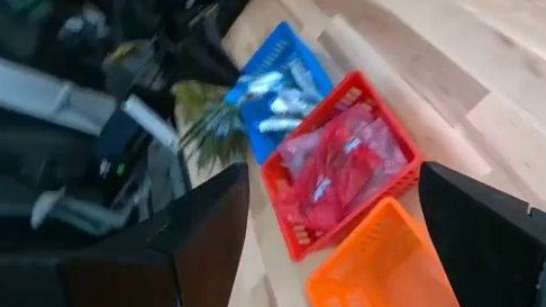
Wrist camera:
How far away from the viewer does the orange basket seen at column 381, row 278 sit? (in centimetres) Say it as you would aloud.
thirty-two centimetres

Sideways distance, fingertips to the orange basket seen at column 381, row 278? (in centimetres) Say it as you would aloud.
right six centimetres

Compute the up-down displacement of the orange basket seen at column 381, row 278 from the gripper's pointing axis in the gripper's own frame. (in centimetres) Say it as you would aloud.
down nineteen centimetres

